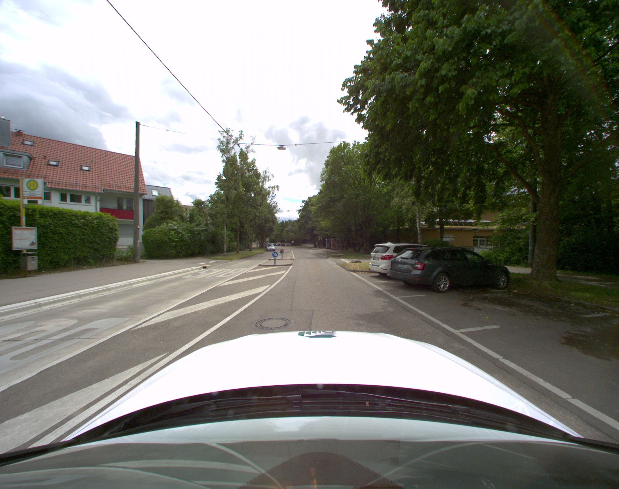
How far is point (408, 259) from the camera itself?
24.8 feet

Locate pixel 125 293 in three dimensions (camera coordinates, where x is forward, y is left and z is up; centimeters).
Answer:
(756, 616, -162)

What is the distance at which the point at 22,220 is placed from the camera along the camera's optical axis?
9361 mm

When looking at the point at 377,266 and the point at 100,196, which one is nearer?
the point at 377,266

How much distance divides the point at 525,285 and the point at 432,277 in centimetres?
374

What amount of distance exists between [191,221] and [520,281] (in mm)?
25083

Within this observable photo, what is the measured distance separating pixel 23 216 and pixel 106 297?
6.46 metres

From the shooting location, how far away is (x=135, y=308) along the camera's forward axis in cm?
563

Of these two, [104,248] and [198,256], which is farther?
[198,256]

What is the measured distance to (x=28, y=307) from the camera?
5525 mm

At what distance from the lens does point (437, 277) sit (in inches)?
292

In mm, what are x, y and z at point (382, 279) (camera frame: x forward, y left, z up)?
(9999, -2966, -1557)

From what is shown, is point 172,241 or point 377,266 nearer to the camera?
point 377,266

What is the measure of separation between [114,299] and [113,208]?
23.4 meters

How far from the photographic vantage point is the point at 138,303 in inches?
236

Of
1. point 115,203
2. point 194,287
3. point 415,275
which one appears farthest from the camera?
point 115,203

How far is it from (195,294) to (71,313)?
2.61m

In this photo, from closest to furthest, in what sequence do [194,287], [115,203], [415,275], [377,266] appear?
[415,275] → [194,287] → [377,266] → [115,203]

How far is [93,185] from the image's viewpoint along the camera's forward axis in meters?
21.9

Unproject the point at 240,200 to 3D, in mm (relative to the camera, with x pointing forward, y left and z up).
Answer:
(29443, 9378, 5369)

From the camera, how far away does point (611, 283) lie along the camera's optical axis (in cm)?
850

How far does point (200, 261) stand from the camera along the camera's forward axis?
19.2 meters

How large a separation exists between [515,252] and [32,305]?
22540mm
